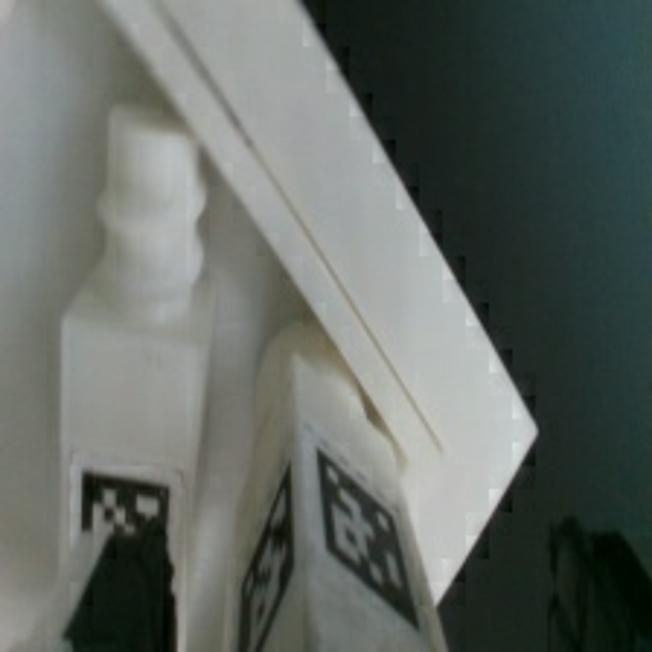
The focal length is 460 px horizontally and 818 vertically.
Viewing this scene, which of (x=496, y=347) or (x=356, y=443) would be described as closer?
(x=356, y=443)

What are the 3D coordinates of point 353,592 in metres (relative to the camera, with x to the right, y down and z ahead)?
(0.004, 0.026, 0.079)

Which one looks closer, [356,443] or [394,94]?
[356,443]

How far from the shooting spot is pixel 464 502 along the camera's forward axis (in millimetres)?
134

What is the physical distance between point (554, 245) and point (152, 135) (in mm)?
126

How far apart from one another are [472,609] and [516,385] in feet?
0.177

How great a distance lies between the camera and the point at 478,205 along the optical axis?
14.9 centimetres

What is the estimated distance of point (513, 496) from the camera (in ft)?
0.565

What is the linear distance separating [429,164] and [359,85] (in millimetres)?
26

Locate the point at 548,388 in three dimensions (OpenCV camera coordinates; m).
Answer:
(0.078, 0.014, 0.165)

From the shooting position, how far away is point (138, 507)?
12.0 centimetres

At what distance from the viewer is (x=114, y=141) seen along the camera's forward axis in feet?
0.364

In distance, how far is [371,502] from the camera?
4.01 inches

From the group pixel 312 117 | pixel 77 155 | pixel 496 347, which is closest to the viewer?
pixel 312 117

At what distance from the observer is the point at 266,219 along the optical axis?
4.46 inches

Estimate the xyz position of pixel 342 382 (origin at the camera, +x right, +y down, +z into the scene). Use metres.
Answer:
(0.003, 0.010, 0.126)

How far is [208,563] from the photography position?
16.0 centimetres

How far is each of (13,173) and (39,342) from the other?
2.9 cm

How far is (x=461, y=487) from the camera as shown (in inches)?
5.26

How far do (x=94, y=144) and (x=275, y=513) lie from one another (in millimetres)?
82

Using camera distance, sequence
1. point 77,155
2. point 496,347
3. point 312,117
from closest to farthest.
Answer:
1. point 312,117
2. point 77,155
3. point 496,347

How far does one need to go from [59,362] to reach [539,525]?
170mm

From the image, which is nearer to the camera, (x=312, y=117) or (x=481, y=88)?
(x=312, y=117)
